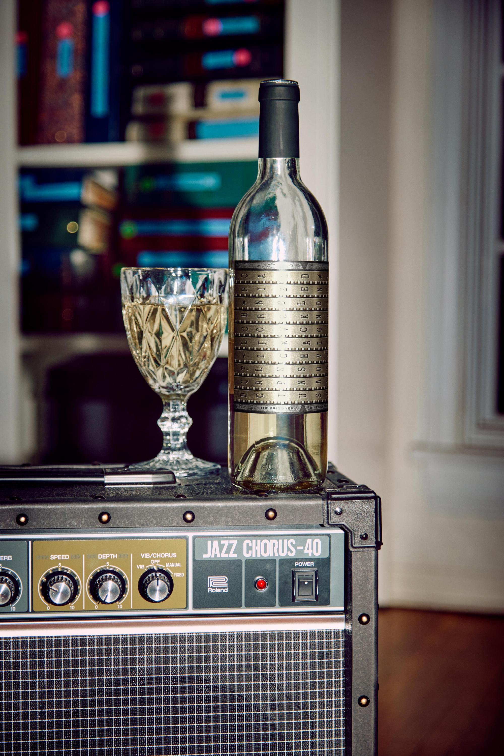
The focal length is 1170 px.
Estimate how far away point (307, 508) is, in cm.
83.7
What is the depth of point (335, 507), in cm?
83.8
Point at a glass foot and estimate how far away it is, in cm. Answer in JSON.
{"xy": [179, 465], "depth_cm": 91.7}
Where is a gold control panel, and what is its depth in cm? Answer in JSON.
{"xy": [109, 574], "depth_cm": 82.1}
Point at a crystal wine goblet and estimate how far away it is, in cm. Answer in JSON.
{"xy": [175, 348], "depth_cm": 90.2}
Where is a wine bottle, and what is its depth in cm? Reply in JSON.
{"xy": [277, 312], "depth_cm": 85.0}
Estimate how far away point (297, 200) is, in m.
0.878
